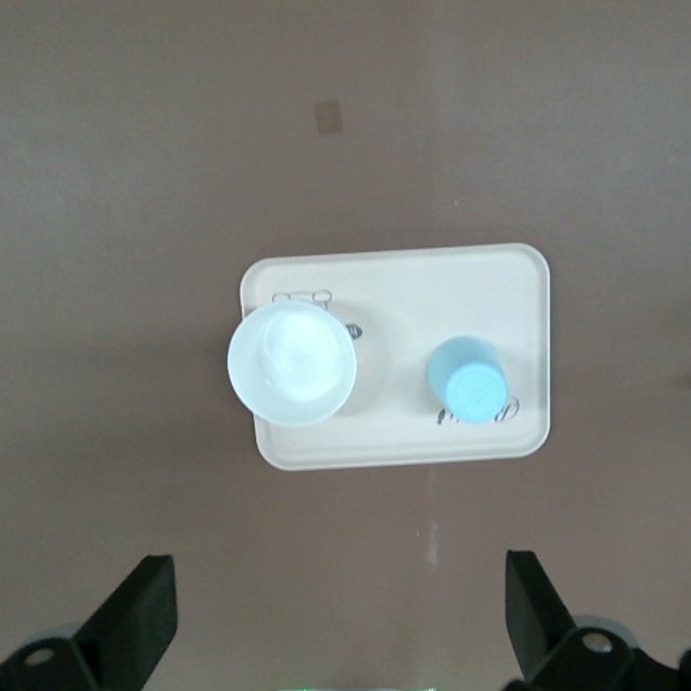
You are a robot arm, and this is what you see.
Input: Gripper should back off from the light blue cup at (465, 373). Down or up in the image?
Output: down
Input: Relative position in the image: is the white bowl at (292, 366) right or left of the light blue cup at (465, 373)?
Output: left
